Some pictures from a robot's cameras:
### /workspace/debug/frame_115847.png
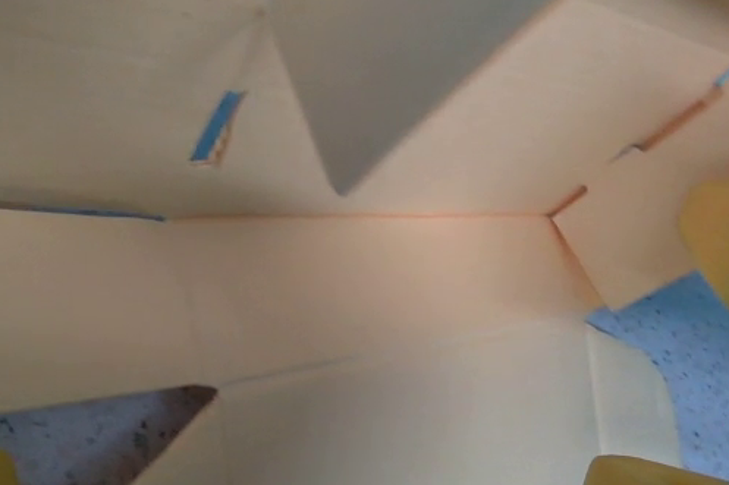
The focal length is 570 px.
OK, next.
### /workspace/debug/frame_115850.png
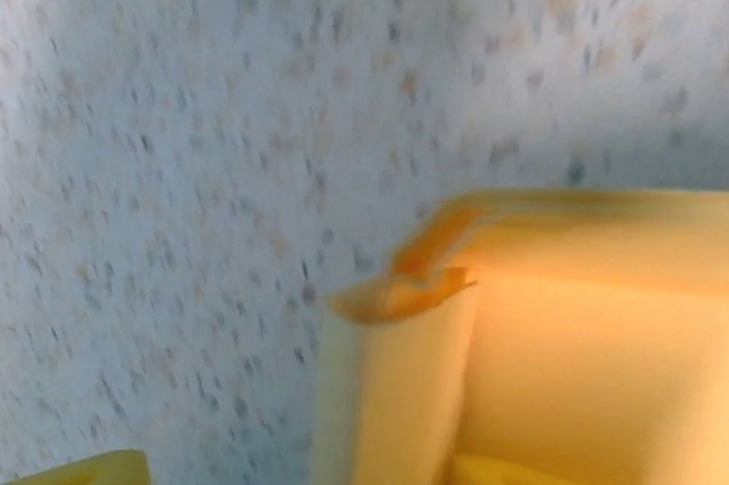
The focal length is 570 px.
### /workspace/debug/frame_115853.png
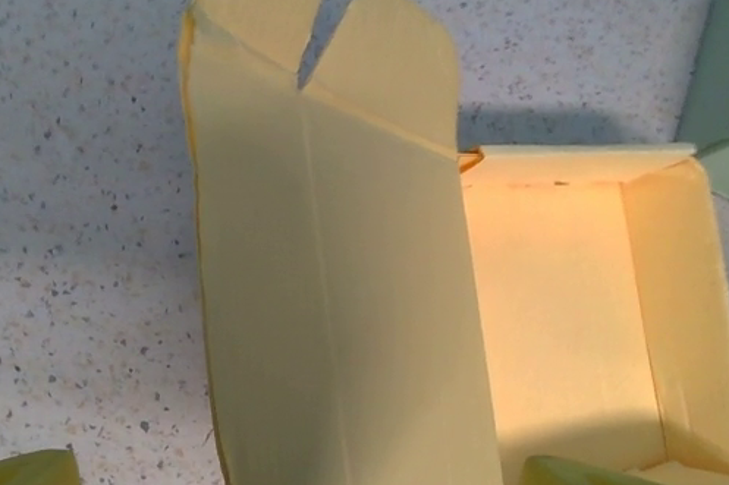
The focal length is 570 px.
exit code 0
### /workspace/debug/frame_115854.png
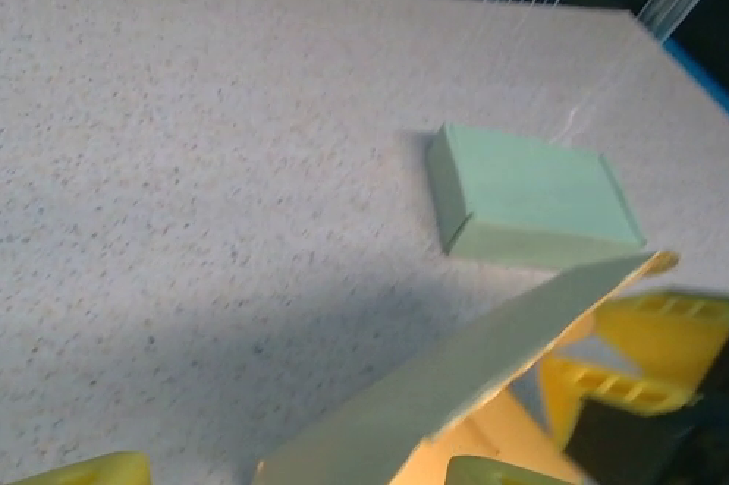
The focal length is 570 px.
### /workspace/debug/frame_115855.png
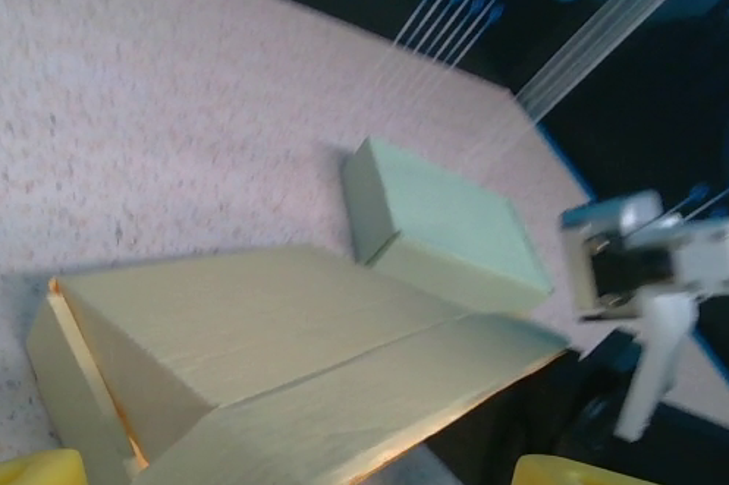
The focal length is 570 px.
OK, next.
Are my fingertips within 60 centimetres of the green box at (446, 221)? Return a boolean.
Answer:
True
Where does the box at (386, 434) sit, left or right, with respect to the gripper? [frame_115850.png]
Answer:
Right
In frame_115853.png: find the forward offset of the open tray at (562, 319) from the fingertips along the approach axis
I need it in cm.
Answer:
15.9 centimetres
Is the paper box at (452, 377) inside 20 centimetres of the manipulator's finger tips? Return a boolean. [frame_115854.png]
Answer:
True
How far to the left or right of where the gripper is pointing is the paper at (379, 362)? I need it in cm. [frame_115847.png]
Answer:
2.2 centimetres to the right
